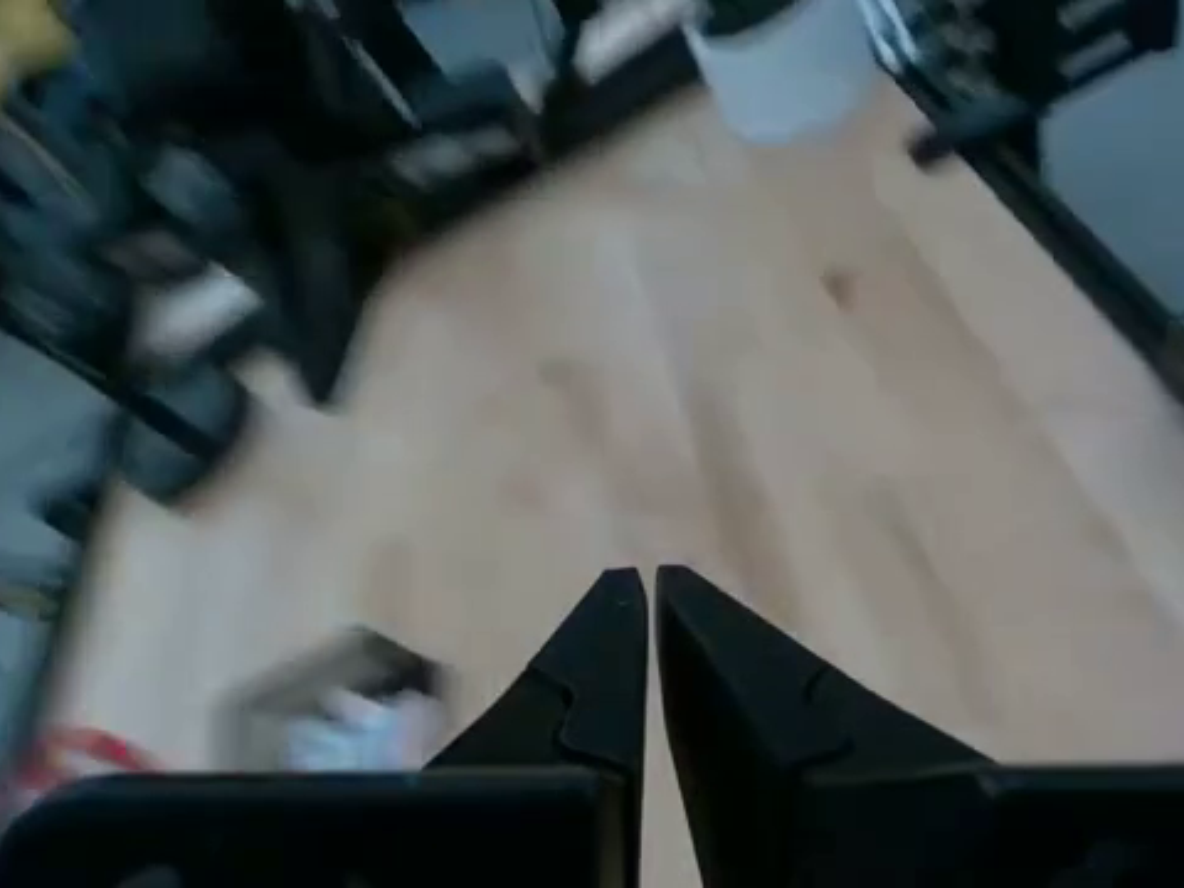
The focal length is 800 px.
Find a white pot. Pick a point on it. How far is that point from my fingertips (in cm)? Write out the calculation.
Where the fingertips would meet: pixel (640, 592), depth ~ 11.0 cm
White pot: pixel (783, 60), depth ~ 46.6 cm
Ahead = object depth - fingertip depth = 46.6 - 11.0 = 35.6 cm
Right of the fingertips ~ 11.7 cm
Down from the fingertips ~ -24.9 cm
Distance = sqrt(ahead**2 + right**2 + down**2) = sqrt(35.6**2 + 11.7**2 + (-24.9)**2) = 45.0 cm
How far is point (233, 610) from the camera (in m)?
0.542
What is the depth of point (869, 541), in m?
0.339
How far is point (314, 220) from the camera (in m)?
0.285
